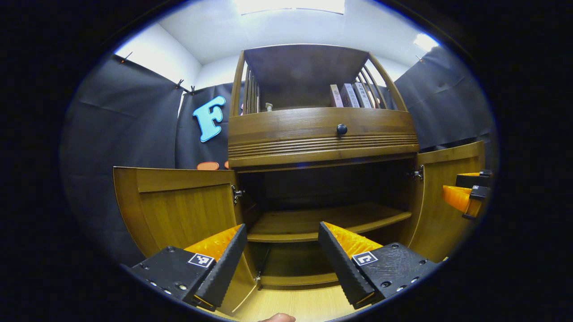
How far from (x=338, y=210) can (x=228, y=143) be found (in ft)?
1.552

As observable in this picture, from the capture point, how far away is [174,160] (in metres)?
0.646

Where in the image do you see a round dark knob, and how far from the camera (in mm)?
[341,129], 293 mm

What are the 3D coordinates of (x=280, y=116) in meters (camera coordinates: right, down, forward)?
(-0.011, -0.124, 0.316)

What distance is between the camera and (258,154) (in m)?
0.307

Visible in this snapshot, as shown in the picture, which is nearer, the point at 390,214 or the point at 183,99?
the point at 390,214

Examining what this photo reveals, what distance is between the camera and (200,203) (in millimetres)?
187

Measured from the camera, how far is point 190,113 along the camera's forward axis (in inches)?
29.45

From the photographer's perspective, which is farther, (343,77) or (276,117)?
(343,77)

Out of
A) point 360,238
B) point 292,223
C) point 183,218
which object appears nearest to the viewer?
point 360,238

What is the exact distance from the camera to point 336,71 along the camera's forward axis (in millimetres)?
550

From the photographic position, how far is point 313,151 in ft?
0.995

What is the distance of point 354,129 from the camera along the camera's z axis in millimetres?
305

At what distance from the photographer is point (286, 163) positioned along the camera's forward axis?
30.2 cm

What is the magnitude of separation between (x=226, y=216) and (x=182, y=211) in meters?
0.121

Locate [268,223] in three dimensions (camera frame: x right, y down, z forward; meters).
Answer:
(-0.056, 0.224, 0.424)

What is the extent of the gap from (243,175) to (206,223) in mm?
203

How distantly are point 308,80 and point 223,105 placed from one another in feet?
1.752

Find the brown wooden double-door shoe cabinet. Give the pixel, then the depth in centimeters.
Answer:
(320, 134), 30.6 centimeters
